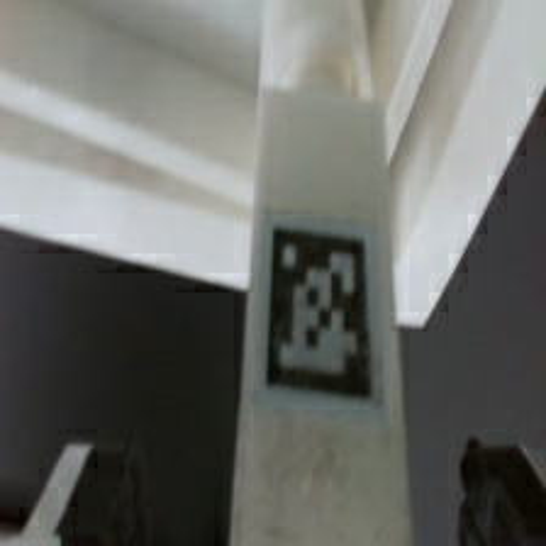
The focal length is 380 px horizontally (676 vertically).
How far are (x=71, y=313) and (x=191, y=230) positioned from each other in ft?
0.356

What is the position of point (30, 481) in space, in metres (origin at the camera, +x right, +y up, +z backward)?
(-0.193, -0.094, -0.302)

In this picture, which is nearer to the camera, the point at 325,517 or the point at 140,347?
the point at 325,517

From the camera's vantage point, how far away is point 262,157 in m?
0.088

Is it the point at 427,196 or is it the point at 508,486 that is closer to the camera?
the point at 508,486

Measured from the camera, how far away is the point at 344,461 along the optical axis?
2.73 inches

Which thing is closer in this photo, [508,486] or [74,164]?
[508,486]

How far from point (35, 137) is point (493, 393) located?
240 mm

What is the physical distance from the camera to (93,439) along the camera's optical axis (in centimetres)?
26.9

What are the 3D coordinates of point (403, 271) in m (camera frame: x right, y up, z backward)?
(0.046, -0.001, -0.141)

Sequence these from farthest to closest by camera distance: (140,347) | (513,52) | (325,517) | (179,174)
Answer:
(140,347) > (179,174) > (513,52) > (325,517)

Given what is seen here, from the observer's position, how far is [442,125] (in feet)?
0.374

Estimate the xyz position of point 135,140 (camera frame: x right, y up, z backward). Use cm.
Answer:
(-4.5, 2.3, -12.2)

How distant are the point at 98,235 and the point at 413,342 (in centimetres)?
15.8

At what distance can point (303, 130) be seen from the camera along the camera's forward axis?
9.1 cm

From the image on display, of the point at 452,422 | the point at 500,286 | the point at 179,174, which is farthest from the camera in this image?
the point at 452,422

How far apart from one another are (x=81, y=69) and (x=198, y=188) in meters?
0.041

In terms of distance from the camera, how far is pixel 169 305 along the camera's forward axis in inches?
7.91

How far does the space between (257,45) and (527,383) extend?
19.4cm

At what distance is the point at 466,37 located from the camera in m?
0.102

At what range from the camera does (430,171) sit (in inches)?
4.77

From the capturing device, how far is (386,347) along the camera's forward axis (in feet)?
0.250
